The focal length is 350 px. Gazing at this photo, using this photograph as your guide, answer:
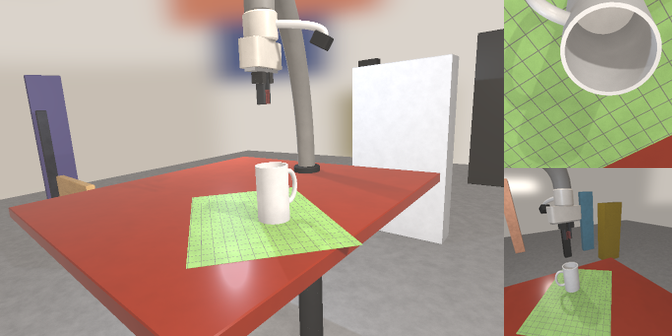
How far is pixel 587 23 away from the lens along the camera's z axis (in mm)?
337

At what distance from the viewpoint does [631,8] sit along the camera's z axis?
218 millimetres

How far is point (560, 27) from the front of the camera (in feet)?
1.12

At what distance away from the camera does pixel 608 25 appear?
0.34m

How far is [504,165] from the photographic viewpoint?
42.8 cm
